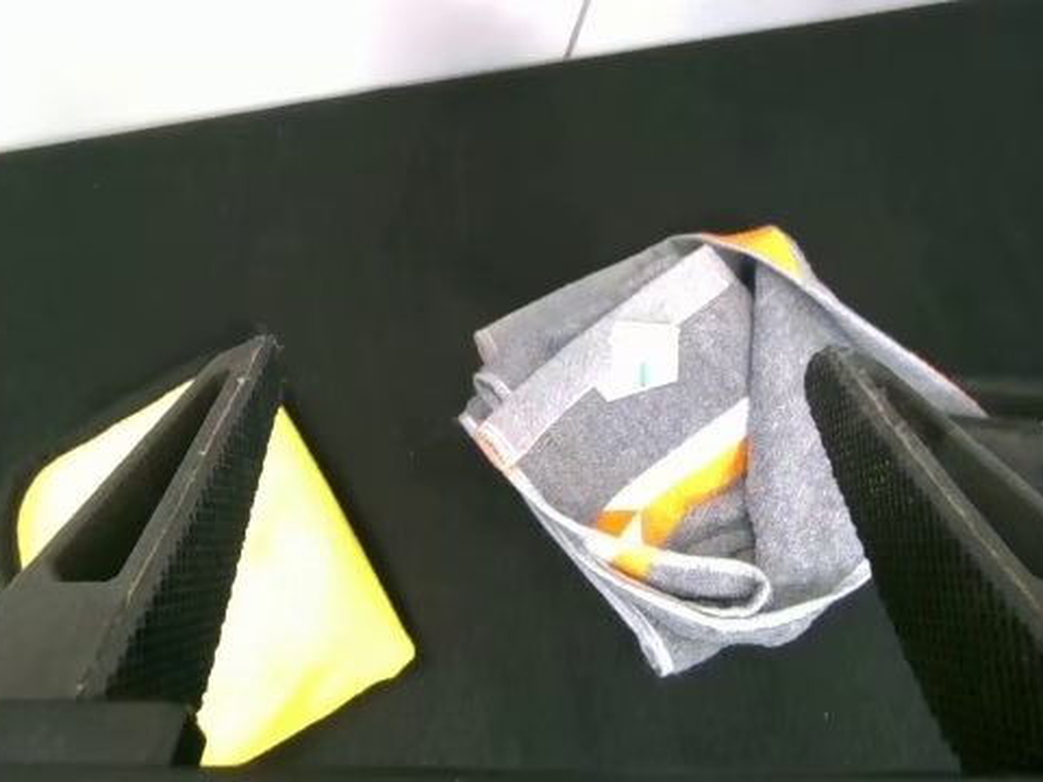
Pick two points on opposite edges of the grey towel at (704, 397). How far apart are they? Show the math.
Real size ≈ 19.8 cm
Edge pixels: (604, 270), (854, 587)
Size in pixels = sqrt((854 - 604)^2 + (587 - 270)^2) = 404 px
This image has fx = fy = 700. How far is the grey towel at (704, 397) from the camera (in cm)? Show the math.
Distance from the camera = focal length * real size / size in pixels = 700 * 19.8 / 404 = 34.3 cm
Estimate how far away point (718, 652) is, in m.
0.337
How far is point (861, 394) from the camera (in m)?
0.102
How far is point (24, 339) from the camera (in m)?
0.335
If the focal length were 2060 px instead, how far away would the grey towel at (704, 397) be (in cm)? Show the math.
Distance from the camera = focal length * real size / size in pixels = 2060 * 19.8 / 404 = 101.0 cm
